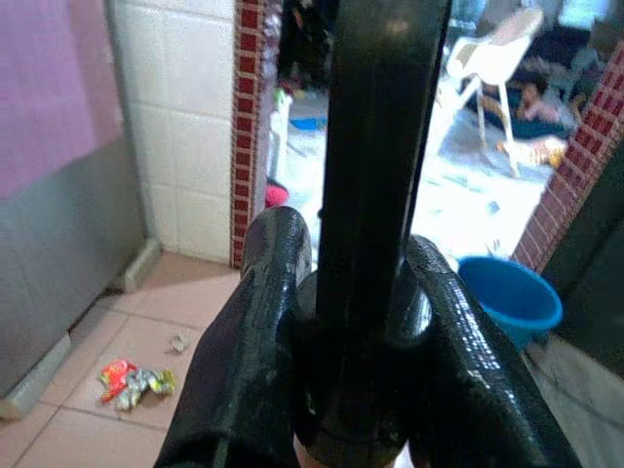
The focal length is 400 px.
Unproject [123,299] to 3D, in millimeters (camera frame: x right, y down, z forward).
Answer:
(-527, 180, 1092)

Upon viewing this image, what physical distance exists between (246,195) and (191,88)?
0.312 meters

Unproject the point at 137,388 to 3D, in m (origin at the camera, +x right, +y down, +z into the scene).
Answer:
(-0.397, 0.345, 0.889)

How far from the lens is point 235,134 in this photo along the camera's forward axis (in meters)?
1.041

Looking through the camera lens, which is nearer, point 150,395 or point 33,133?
point 33,133

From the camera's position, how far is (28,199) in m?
0.719

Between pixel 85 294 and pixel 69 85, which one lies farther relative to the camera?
pixel 85 294

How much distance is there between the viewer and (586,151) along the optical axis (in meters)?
1.036

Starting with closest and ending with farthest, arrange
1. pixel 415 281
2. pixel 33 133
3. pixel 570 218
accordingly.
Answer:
1. pixel 415 281
2. pixel 33 133
3. pixel 570 218

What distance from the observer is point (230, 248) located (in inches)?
49.51

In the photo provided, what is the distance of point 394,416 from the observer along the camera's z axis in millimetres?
65

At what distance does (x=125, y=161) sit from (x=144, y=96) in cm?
18.2

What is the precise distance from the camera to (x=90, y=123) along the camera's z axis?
84.5 cm

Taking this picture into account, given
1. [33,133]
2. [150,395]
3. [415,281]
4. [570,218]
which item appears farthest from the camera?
[570,218]

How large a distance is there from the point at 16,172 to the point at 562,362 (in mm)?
1386

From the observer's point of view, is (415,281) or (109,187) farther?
(109,187)

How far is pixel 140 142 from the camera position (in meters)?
1.114

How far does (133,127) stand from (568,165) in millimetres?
1203

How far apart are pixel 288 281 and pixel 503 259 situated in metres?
1.152

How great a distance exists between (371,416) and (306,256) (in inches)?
1.33

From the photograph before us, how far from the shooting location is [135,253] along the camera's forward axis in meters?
1.141

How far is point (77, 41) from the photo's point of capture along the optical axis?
2.537ft

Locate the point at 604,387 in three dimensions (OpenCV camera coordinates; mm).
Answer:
(785, 418, 1088)
